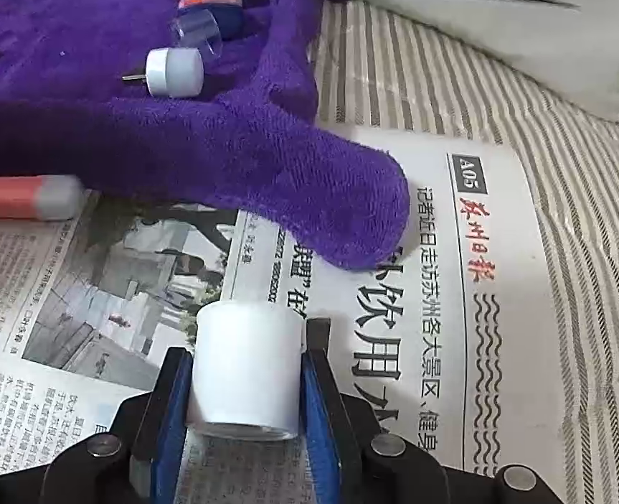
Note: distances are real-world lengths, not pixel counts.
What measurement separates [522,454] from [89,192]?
0.180 meters

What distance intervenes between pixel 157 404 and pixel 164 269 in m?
0.063

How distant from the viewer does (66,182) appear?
14.7cm

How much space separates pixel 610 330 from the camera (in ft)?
0.472

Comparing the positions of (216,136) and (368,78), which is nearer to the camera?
(216,136)

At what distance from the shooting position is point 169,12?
0.780ft

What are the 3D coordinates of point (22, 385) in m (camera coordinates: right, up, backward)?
(-0.088, -0.042, -0.112)

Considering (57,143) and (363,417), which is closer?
(363,417)

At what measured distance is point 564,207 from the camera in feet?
0.583

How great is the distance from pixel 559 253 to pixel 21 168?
0.734 ft

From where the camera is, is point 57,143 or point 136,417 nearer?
point 136,417

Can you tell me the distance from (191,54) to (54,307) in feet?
0.386

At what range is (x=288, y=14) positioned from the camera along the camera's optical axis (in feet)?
0.601

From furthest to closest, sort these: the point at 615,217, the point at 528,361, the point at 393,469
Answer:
1. the point at 615,217
2. the point at 528,361
3. the point at 393,469

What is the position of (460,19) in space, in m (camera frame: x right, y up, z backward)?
(0.096, 0.139, -0.231)

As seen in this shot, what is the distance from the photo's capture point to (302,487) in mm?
106

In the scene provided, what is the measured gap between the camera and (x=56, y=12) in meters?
0.240

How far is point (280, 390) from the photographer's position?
10.1cm

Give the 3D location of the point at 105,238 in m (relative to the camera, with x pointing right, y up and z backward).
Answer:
(-0.073, 0.005, -0.147)

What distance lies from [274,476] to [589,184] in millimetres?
196

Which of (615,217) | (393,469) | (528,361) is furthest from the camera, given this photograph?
(615,217)

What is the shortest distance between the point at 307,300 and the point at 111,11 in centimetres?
23.8

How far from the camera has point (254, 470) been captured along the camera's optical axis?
0.351ft
